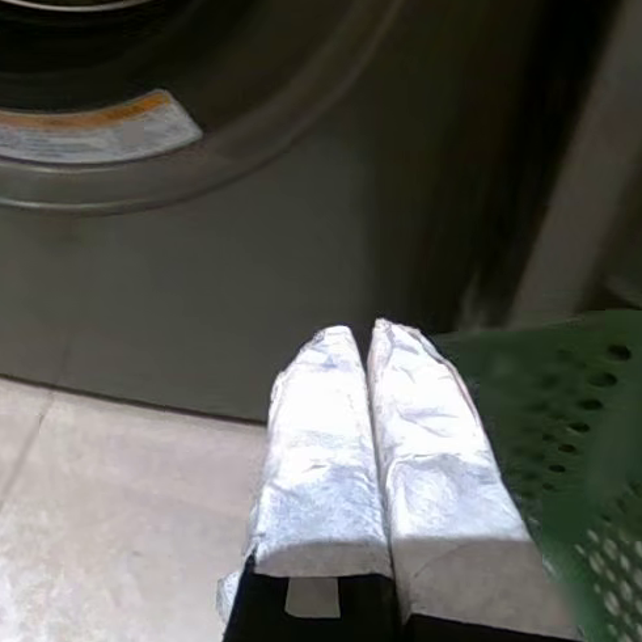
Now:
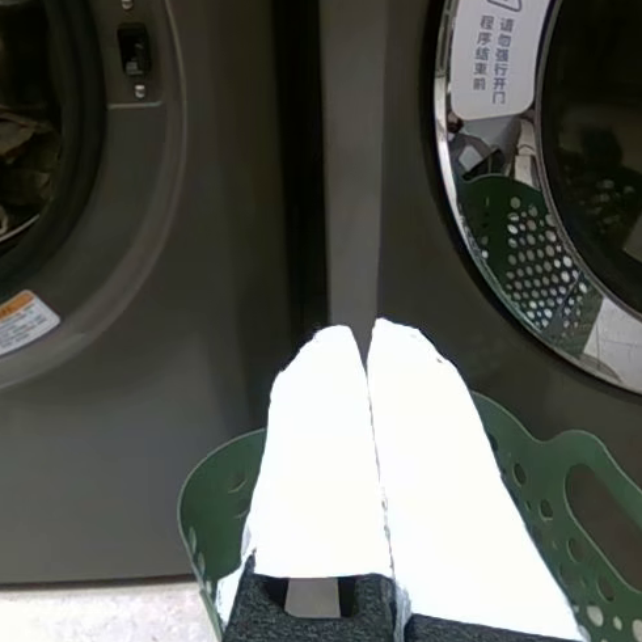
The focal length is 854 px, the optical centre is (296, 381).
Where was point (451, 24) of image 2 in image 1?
out of view
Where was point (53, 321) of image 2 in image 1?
[192, 134]
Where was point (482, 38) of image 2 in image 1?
out of view
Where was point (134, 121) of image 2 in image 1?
out of view
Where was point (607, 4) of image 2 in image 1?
out of view
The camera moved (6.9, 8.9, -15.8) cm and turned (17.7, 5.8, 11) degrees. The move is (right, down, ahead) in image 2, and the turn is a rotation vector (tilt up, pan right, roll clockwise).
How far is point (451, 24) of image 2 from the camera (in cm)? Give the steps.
In image 1: out of view, so can't triangulate
Estimated depth ≈ 52.6 cm
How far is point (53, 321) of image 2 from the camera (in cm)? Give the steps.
In image 1: (192, 134)
Lens distortion: small
Corrected for the turn = (192, 134) rotated by (-17.7, -5.8, -11) degrees = (88, 433)
Shift in y = 433 - 321 = 112 px
Pixels from centre = 433 - 381 = 52 px
Depth = (focal length × move down - pixels from centre × move ahead) / shift = (854 × 8.9 - 52 × (-15.8)) / 112 = (7600.6 - (-821.6)) / 112 = 8422.2 / 112 = 75.2 cm
